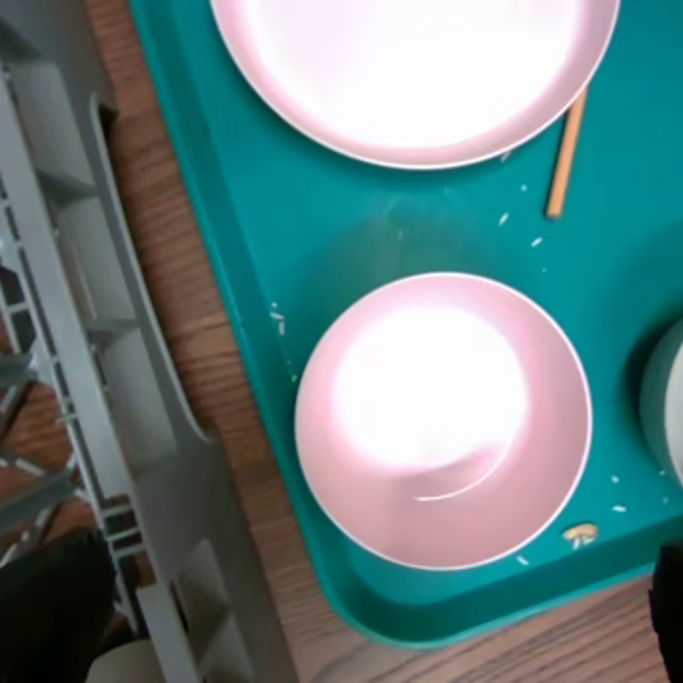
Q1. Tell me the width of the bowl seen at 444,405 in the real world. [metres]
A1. 0.119 m

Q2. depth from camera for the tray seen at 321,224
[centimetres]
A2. 28.9 cm

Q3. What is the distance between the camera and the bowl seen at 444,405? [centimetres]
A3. 29.1 cm

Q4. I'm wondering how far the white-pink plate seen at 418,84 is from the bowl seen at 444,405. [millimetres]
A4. 151 mm

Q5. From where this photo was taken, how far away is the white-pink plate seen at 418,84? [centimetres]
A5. 28.9 cm

